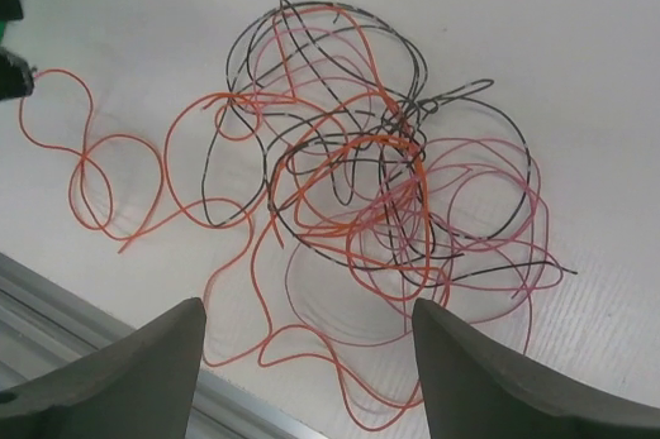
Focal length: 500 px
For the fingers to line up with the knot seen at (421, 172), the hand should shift 6.9 centimetres to the right.
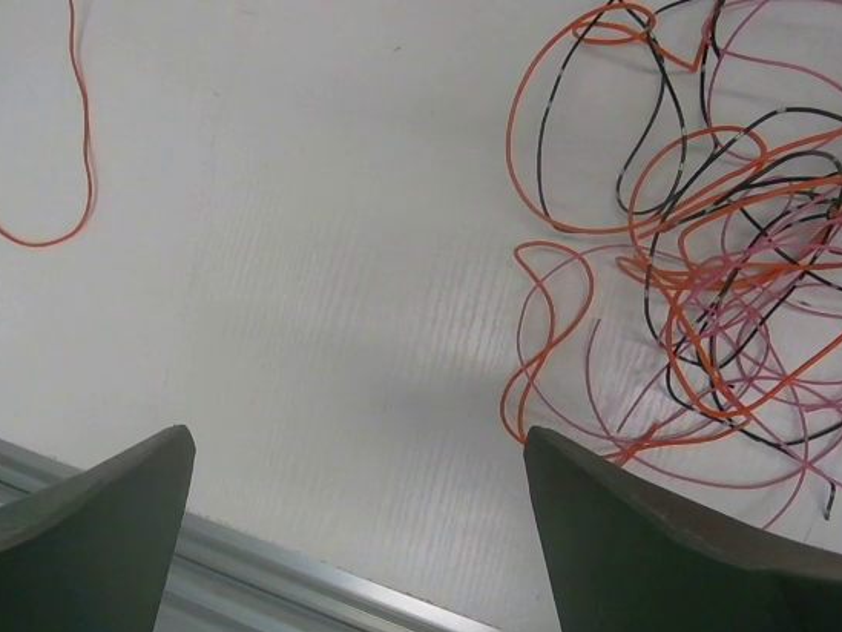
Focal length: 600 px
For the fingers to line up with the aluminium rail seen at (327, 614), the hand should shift 1.8 centimetres to the left.
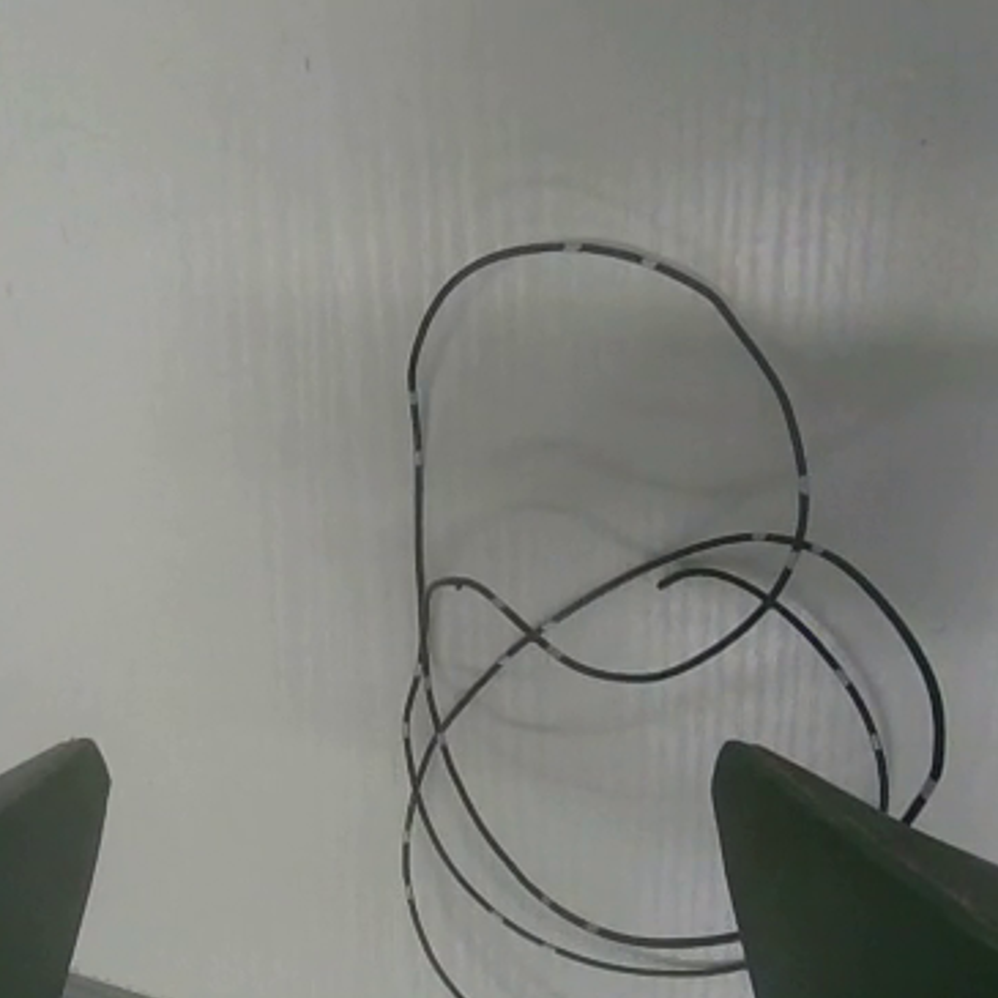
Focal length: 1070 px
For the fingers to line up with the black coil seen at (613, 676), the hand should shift 4.2 centimetres to the right.
